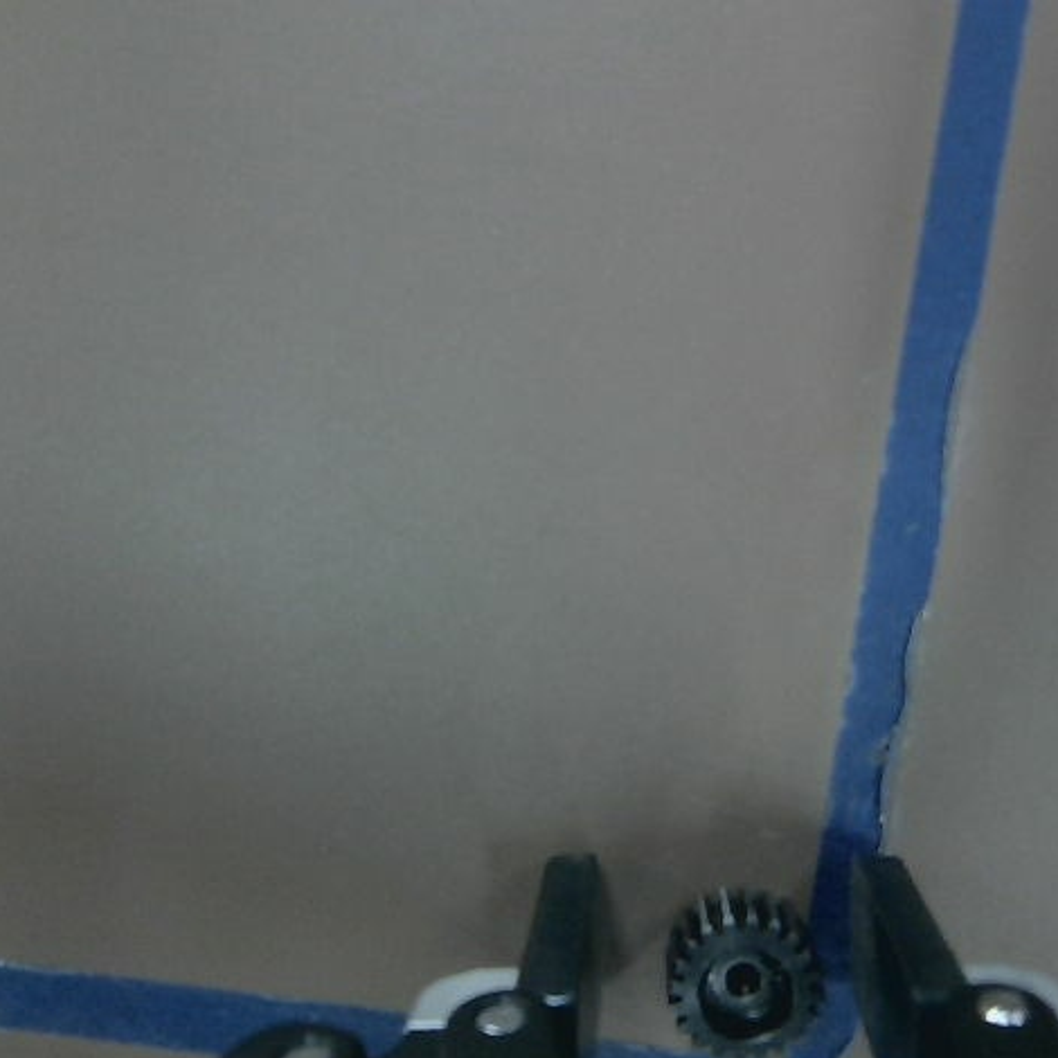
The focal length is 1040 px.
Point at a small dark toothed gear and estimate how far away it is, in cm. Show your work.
Position in the image: (743, 980)
Opposite edges: (667, 979), (820, 979)
Apparent size = 820 − 667 = 153 px
Physical size ≈ 2.1 cm
Distance from the camera = focal length × physical size ÷ apparent size = 1040 × 2.1 ÷ 153 = 14.3 cm
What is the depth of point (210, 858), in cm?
15.2
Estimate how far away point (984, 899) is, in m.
0.16
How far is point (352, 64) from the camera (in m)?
0.15
